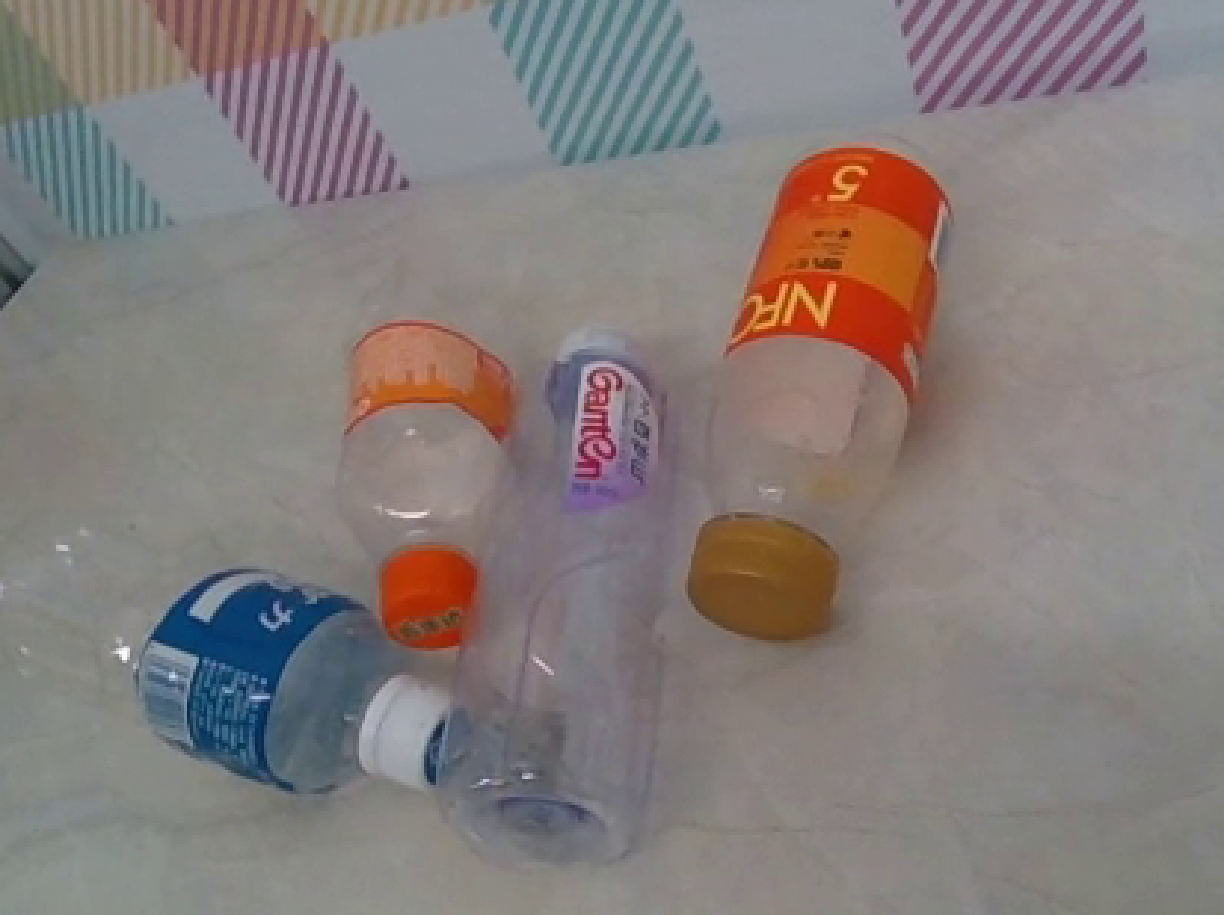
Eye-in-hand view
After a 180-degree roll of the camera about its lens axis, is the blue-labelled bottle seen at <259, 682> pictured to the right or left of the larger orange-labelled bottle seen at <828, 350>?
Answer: right
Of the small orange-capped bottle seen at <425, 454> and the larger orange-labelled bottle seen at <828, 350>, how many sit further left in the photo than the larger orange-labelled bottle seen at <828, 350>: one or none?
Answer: one
